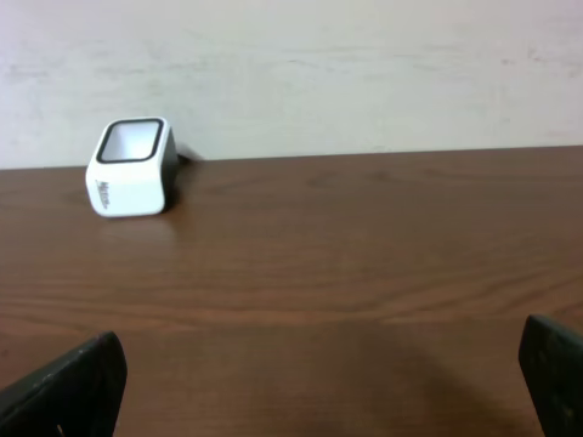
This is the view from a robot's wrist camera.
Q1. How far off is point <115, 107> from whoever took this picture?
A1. 23.2 inches

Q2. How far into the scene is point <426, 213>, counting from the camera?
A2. 17.8 inches

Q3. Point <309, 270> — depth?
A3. 15.0 inches

